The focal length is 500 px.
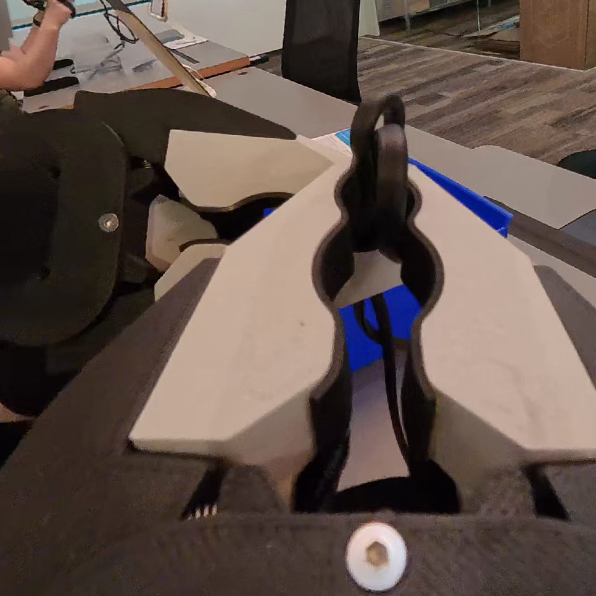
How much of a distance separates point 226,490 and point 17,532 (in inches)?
0.88

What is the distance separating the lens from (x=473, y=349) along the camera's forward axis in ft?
0.248

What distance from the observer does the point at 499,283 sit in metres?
0.086

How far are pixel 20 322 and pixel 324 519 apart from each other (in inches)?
5.32

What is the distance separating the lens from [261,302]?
3.49 inches

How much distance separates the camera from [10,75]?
176.2cm

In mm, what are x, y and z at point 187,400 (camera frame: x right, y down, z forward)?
(-14, 13, 75)

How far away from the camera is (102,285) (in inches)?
6.33

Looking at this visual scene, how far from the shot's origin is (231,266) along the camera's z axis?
0.317 feet

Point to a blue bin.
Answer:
[473,202]

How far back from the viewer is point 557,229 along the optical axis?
22.46 inches

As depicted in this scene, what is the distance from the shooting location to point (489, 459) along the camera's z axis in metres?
0.067

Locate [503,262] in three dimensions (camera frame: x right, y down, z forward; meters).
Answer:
(0.039, -0.007, 0.090)
